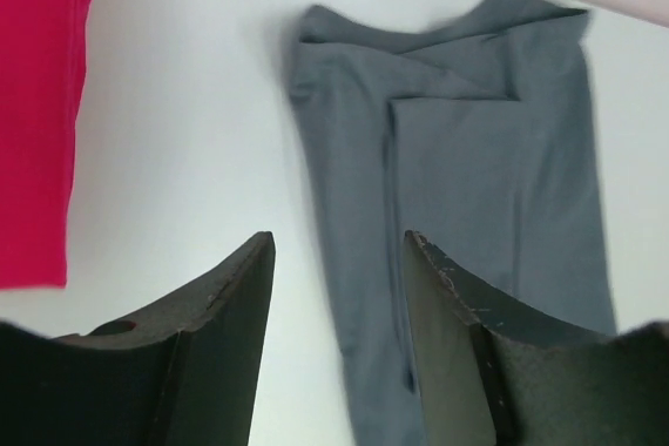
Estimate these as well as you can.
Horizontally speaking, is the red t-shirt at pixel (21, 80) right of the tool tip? no
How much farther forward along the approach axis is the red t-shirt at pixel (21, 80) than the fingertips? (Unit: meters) about 0.096 m
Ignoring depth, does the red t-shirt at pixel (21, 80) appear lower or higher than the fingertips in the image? higher
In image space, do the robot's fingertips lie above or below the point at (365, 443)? above
